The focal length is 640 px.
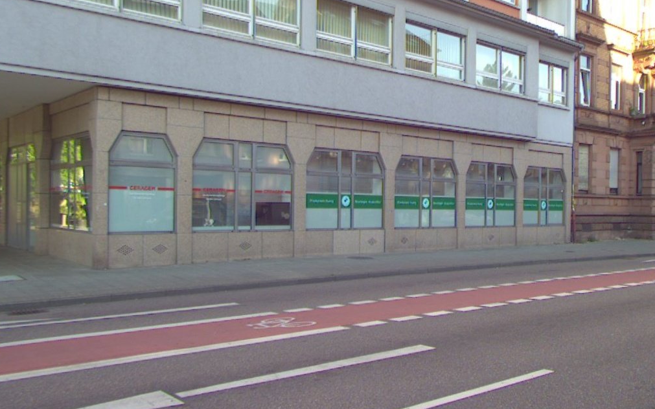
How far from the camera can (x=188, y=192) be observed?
52.4 ft

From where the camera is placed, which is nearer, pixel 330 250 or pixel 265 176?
pixel 265 176

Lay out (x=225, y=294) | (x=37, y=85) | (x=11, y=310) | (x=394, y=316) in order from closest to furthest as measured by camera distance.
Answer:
(x=394, y=316) → (x=11, y=310) → (x=225, y=294) → (x=37, y=85)

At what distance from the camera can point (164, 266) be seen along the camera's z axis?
15.1 m

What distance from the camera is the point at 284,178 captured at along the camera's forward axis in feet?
58.5

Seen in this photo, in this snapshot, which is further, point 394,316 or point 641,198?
point 641,198

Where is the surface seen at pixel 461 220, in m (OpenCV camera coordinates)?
(4.68, 0.53, 22.06)

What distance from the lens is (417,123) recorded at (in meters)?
20.8

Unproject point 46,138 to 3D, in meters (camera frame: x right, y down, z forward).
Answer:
(-7.43, -1.68, 17.74)

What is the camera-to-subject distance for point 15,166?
66.3ft

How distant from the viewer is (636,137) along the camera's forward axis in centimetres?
2925

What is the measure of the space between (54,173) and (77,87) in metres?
3.63

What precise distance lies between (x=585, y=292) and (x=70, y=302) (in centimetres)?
915

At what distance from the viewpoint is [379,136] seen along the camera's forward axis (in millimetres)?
19764

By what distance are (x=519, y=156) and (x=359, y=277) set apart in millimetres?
11947

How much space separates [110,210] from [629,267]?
43.9ft

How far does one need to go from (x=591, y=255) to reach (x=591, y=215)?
263 inches

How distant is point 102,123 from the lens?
14777mm

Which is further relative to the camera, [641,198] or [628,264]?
[641,198]

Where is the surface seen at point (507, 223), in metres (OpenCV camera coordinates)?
(6.79, 0.69, 23.74)

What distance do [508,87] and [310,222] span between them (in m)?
9.82

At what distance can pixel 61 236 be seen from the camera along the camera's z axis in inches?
666

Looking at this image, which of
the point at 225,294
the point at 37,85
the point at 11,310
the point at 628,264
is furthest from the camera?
the point at 628,264
